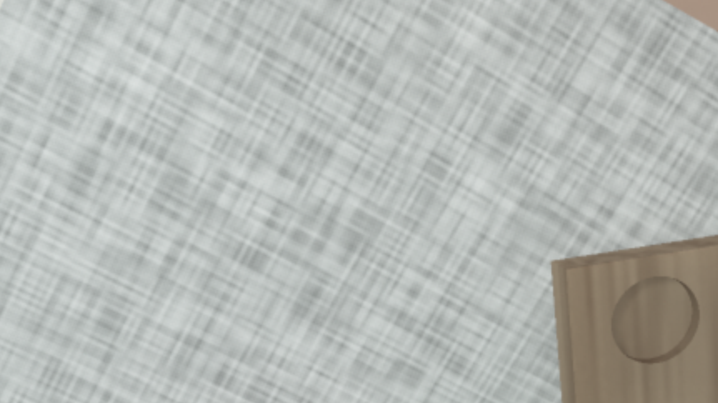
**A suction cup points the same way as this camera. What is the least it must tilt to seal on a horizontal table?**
8 deg

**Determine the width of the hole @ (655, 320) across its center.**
1 inch

